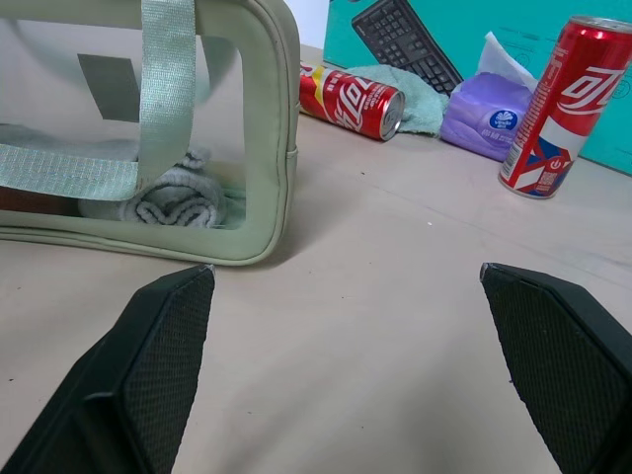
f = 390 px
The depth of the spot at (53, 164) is 21 centimetres.
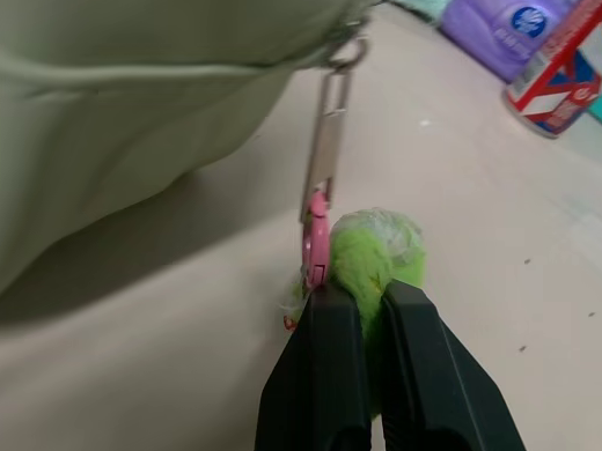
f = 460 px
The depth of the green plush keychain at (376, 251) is 9 centimetres.
